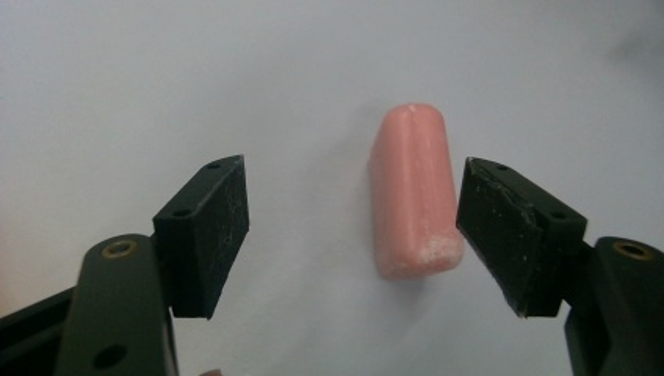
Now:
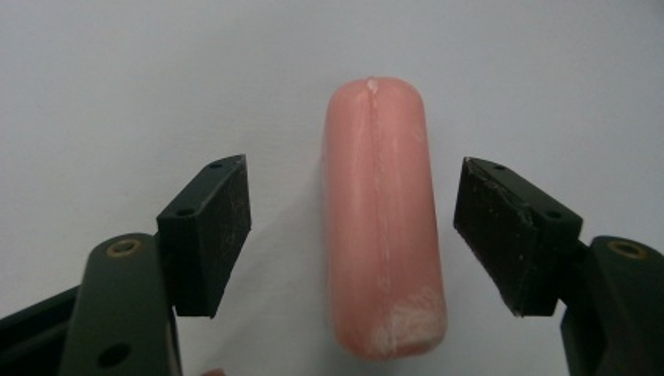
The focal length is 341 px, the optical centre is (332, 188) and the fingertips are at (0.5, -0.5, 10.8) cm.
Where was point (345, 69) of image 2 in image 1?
[383, 100]
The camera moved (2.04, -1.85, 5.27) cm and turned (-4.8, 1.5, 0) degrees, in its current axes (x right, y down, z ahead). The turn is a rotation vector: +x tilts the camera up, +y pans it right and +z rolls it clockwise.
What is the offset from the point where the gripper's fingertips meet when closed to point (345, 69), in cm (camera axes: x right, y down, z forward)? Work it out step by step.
In image 1: (383, 100)
Lens distortion: small
With the camera's turn undone = (383, 100) rotated by (4.8, -1.5, 0) degrees = (375, 69)
Shift in x = 375 − 345 = 30 px
Pixels from centre = 375 − 332 = 43 px
Depth = (focal length × move right − pixels from centre × move ahead) ÷ shift = (341 × 2.04 − 43 × 5.27) ÷ 30 = (695.64 − 226.61) ÷ 30 = 469.03 ÷ 30 = 15.6 cm
Right of the camera = (x − centre x) × depth ÷ focal length = (345 − 332) × 15.6 ÷ 341 = 0.6 cm
Down from the camera = (y − centre y) × depth ÷ focal length = (69 − 188) × 15.6 ÷ 341 = -5.4 cm
Offset = (right, down, depth) − fingertips = (0.6, -5.4, 15.6) − (0.5, -0.5, 10.8) = (0.1, -4.9, 4.8) cm
Is that point where the fingertips would close? no
